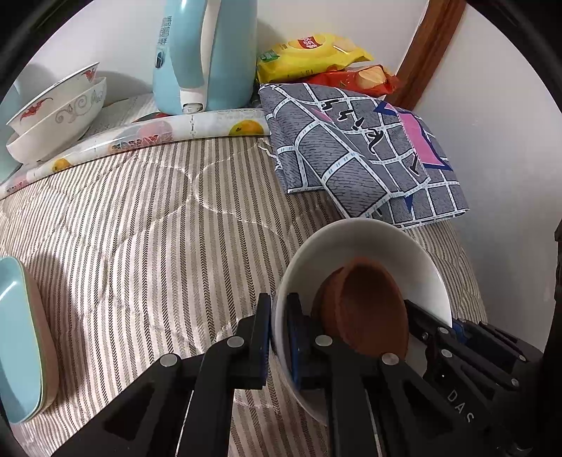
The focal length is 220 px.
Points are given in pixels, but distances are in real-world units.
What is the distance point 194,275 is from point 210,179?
9.6cm

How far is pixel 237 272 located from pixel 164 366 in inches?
3.95

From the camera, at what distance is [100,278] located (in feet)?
0.424

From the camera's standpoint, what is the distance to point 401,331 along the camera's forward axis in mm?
117

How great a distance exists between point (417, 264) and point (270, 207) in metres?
0.131

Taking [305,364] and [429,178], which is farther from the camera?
[429,178]

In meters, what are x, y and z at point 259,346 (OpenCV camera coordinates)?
(-0.007, 0.039, 0.077)

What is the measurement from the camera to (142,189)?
0.572ft

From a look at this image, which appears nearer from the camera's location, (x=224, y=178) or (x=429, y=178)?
(x=224, y=178)

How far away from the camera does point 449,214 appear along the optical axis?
0.217 meters

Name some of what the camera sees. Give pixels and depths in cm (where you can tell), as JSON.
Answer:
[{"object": "light-blue kettle", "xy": [207, 52]}, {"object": "folded grey grid-pattern cloth", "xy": [358, 148]}, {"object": "white bowl", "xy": [379, 246], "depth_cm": 13.8}, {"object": "small brown bowl", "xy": [369, 312], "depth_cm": 13.1}, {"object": "fruit-print mat", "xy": [151, 133], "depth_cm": 18.3}]

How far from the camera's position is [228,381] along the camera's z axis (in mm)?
60

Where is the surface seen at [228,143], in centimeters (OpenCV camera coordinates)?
(-5.5, -11.5, 22.1)

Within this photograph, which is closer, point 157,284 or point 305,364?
point 305,364

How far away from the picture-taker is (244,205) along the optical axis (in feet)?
0.614

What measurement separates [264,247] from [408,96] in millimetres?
512

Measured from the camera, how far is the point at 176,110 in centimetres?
20.7

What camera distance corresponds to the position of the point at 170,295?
140 millimetres
